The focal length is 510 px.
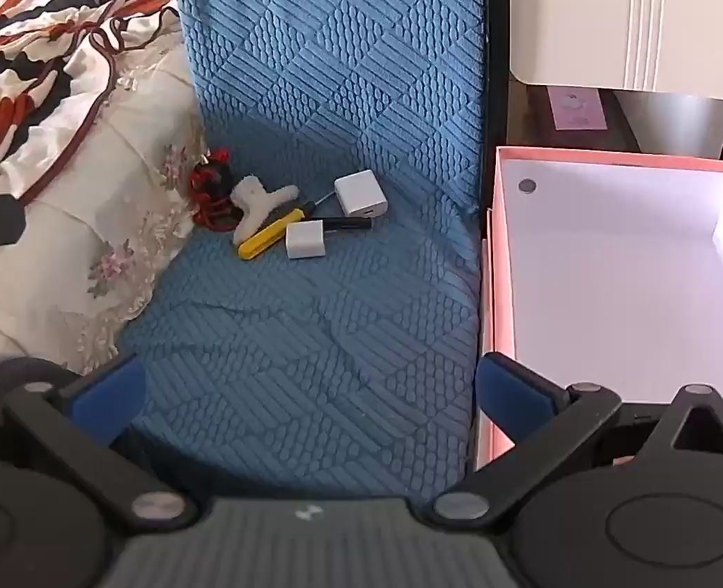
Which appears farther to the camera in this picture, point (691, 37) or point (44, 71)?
point (44, 71)

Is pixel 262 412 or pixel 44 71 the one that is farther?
pixel 44 71

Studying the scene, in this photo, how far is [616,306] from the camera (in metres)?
0.503

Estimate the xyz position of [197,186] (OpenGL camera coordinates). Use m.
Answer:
(-0.204, 0.132, -0.605)

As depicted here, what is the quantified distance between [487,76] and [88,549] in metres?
0.522

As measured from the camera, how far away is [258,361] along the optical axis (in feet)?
1.615

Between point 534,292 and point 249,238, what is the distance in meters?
0.330

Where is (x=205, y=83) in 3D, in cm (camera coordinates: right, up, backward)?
(-19.1, 25.9, -57.4)

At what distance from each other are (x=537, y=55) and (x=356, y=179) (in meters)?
0.268

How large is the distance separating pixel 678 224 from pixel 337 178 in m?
0.444

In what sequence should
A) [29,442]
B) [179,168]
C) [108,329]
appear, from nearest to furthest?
1. [29,442]
2. [108,329]
3. [179,168]

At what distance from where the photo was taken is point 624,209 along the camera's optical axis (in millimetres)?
536

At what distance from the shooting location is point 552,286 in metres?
0.530

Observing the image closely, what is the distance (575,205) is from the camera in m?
0.544

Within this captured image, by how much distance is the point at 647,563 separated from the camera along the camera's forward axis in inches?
1.82

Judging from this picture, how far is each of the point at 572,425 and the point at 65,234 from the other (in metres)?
0.497

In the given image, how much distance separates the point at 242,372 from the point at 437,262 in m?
0.241

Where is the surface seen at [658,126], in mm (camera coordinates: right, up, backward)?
(749, 386, -1069)

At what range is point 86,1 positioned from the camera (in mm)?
876

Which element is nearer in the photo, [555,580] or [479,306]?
[555,580]

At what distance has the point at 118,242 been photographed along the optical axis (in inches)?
19.97

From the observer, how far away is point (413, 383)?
0.463m

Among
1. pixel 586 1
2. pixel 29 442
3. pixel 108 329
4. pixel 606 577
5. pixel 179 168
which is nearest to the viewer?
pixel 606 577
